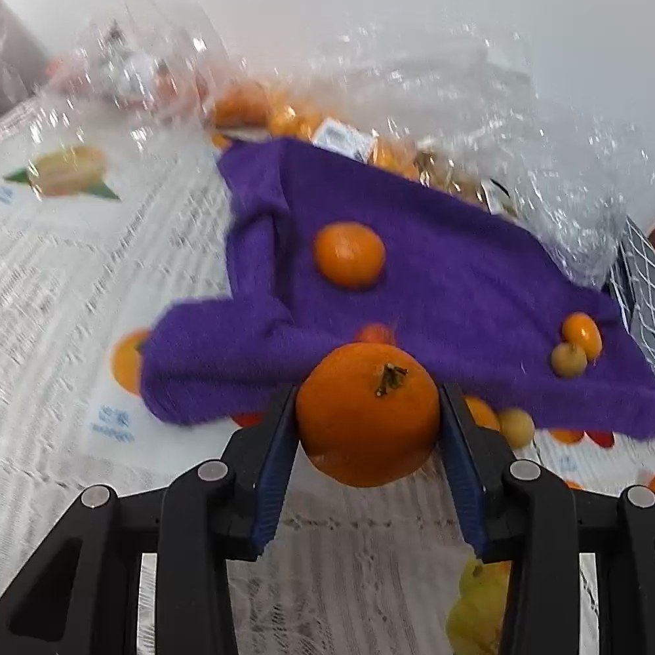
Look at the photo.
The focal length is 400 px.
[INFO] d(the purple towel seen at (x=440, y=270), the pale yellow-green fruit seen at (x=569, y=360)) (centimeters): 12
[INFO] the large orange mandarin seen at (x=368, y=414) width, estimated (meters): 0.04
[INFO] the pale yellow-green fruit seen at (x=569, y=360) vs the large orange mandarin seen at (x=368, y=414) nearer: large orange mandarin
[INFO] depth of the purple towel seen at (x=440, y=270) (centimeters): 31
